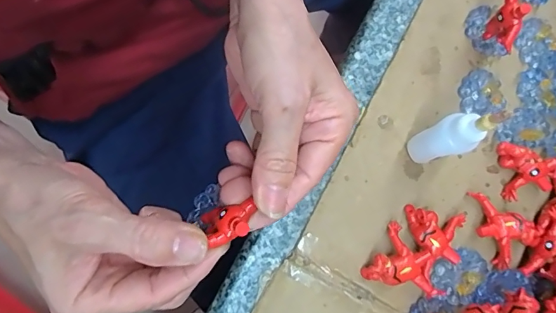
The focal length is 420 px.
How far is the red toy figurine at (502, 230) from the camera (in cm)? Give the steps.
Edge pixels: (471, 192), (508, 268)
True span ≈ 5.5 cm
Span in the image = sqrt((508 - 471)^2 + (268 - 192)^2) = 85 px
Depth = focal length * true span / span in the image = 420 * 5.5 / 85 = 27.2 cm
